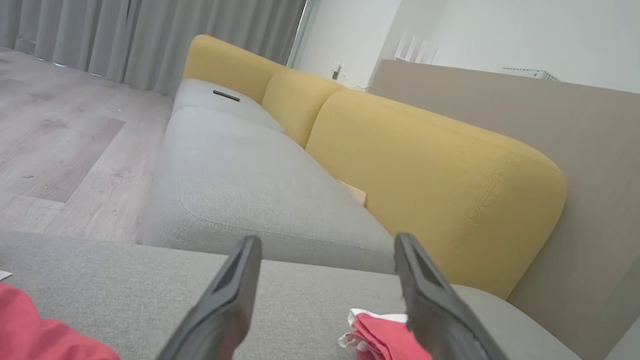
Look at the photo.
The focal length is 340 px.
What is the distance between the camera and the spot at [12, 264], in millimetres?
295 millimetres from the camera.

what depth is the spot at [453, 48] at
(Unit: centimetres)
182.7 centimetres, roughly.

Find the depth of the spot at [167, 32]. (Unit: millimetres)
It's roughly 3289 millimetres from the lens.

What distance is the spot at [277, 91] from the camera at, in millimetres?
Around 2437 millimetres.

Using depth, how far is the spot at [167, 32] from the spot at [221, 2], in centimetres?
Best guess: 58.1 centimetres.

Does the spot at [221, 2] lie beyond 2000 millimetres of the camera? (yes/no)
yes

